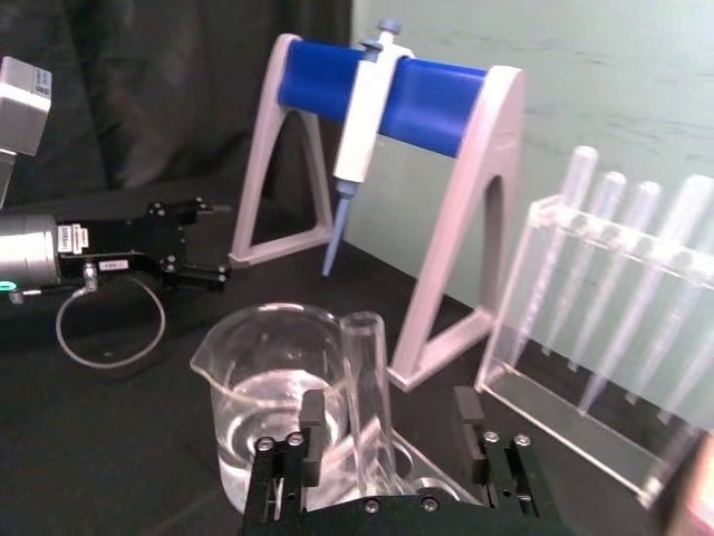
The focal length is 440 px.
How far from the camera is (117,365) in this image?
0.365 meters

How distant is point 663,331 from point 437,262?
0.166 meters

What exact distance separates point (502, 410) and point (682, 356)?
46.0cm

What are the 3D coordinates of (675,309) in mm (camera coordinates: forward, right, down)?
(293, 215, 28)

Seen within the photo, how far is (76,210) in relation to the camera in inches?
26.41

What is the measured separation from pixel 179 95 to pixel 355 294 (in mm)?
504

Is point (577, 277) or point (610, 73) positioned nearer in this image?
point (577, 277)

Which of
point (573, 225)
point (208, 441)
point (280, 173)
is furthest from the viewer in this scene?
point (280, 173)

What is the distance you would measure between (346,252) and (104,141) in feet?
1.480

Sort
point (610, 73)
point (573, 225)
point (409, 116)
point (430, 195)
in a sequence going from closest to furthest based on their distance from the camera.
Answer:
point (573, 225), point (409, 116), point (610, 73), point (430, 195)

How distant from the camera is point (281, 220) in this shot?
0.710 metres

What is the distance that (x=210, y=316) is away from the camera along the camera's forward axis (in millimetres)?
478

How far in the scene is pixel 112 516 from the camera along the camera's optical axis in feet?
0.943

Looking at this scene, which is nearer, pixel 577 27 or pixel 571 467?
pixel 571 467

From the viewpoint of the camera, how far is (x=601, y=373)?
343 millimetres

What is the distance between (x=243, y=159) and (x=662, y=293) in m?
0.770

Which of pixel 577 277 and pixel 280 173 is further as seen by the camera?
pixel 280 173

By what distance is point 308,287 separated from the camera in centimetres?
54.8

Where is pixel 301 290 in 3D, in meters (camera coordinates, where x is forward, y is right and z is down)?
(0.542, -0.067, 0.027)

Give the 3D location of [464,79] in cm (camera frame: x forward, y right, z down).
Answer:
(34.6, 8.6, -15.0)

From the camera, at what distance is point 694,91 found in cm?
55.5

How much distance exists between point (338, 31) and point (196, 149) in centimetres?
34.4

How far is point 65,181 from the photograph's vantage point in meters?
0.704
